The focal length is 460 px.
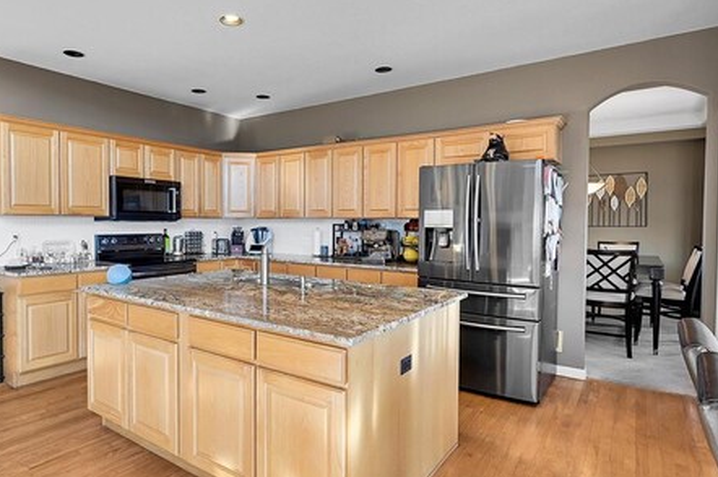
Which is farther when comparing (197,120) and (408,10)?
(197,120)

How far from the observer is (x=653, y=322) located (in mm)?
5400

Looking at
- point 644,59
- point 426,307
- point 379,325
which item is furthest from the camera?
point 644,59

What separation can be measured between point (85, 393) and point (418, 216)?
10.3 feet

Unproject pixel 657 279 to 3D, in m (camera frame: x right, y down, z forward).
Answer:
(3.08, 0.43, 5.30)

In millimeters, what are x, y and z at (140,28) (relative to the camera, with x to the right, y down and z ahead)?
(-1612, -1550, 3224)

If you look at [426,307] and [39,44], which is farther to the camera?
[39,44]

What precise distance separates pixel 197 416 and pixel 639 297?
5046 millimetres

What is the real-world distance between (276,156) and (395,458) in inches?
162

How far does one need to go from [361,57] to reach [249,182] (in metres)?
2.31

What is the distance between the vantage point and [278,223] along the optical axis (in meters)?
5.96

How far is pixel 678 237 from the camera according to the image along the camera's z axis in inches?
311

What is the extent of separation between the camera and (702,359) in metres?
1.18

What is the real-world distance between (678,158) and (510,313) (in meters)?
5.98

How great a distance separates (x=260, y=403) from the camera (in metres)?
1.96

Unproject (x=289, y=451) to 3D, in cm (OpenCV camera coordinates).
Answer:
(-29, 87, 188)

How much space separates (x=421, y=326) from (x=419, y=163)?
2542 millimetres

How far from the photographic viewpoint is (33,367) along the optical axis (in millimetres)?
3428

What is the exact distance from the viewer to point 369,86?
4949mm

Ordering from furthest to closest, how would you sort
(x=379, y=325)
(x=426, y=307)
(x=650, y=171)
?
1. (x=650, y=171)
2. (x=426, y=307)
3. (x=379, y=325)

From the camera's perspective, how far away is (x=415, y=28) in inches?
136

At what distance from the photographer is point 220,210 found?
5.54 meters

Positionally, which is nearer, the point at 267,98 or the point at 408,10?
the point at 408,10
